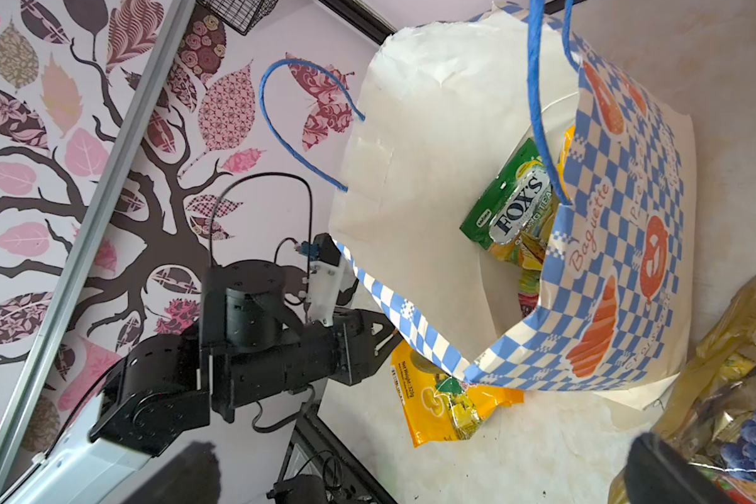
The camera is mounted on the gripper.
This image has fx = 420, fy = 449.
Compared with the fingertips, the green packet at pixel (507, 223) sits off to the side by ten centimetres to the right.
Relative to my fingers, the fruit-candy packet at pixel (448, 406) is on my right.
